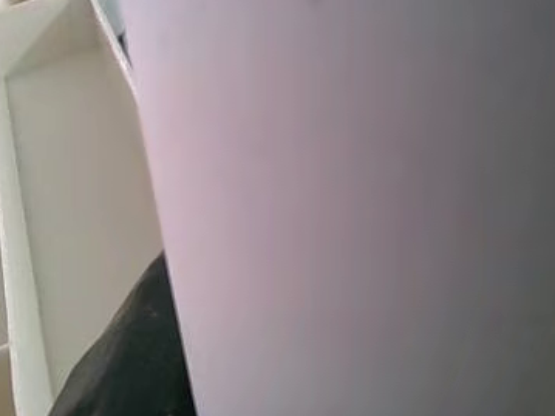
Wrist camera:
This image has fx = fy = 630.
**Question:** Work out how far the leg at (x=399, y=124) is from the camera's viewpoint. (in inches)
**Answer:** ~1.8 inches

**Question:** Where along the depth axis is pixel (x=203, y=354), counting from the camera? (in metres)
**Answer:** ~0.058 metres

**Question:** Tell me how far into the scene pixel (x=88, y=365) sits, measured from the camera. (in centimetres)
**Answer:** ~6.5 centimetres

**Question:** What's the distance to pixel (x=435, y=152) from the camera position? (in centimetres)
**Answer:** ~4.6 centimetres

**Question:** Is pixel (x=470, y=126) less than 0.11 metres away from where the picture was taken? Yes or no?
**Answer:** yes

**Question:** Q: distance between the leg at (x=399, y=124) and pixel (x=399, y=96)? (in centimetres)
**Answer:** ~0.2 centimetres

